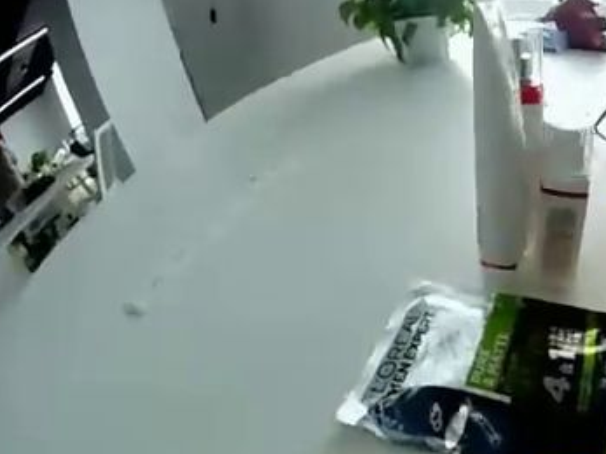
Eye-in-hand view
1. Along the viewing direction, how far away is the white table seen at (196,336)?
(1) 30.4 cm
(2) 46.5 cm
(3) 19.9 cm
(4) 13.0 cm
1
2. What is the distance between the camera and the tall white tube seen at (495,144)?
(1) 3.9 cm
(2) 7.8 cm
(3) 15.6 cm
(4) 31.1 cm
3
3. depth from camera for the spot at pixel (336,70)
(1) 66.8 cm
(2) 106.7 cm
2
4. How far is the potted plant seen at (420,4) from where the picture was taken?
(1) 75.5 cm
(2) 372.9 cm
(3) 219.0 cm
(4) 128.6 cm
1
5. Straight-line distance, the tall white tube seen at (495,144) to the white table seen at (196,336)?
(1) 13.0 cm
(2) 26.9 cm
2
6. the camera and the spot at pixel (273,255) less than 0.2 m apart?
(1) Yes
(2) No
2
